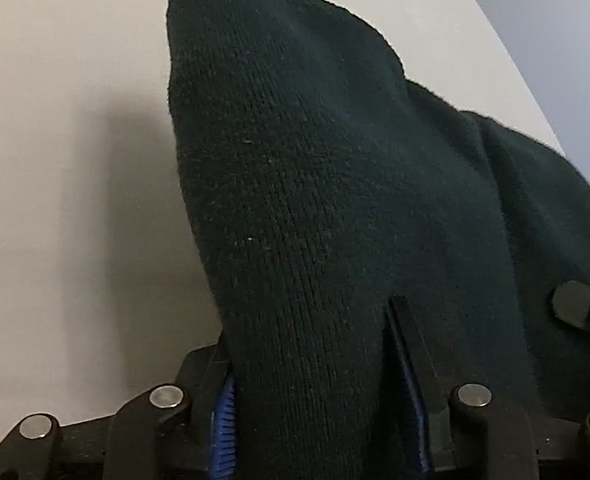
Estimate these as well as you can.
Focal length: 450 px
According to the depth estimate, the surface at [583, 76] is 58.7 inches from the camera.
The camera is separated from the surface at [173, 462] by 2.7 inches.
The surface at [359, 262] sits 4.2 inches from the camera.
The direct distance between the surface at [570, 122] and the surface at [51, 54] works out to 74.4 inches.
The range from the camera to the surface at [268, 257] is 4.0 inches.
